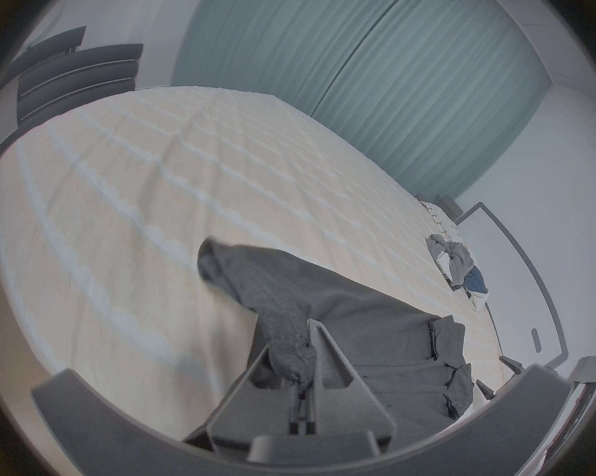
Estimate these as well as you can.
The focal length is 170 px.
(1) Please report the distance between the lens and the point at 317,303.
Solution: It's 0.157 m away.
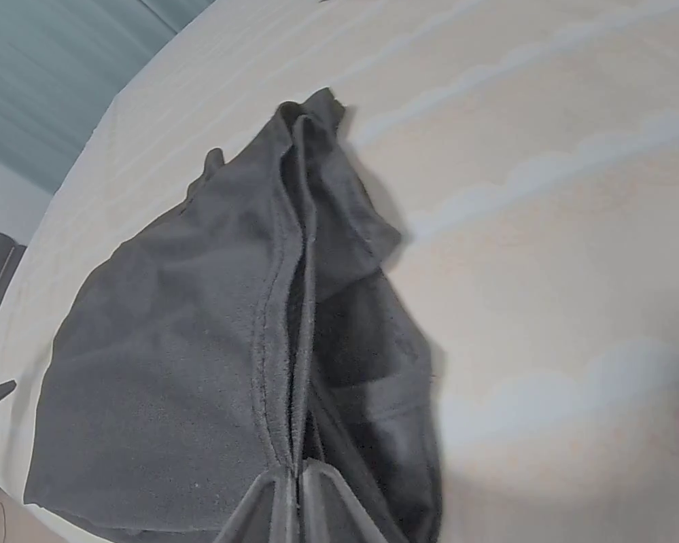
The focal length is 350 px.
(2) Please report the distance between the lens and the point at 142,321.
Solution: It's 0.188 m away.
